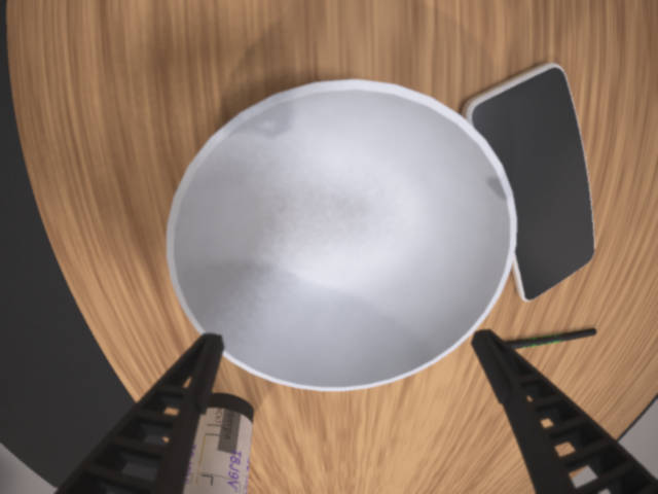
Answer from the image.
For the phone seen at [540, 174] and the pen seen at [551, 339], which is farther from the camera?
the pen

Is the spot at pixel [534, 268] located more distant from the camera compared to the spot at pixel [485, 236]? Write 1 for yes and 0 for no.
1

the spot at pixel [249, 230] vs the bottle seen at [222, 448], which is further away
the bottle seen at [222, 448]

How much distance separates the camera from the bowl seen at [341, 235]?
0.165 m

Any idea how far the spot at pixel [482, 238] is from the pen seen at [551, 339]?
0.163 m

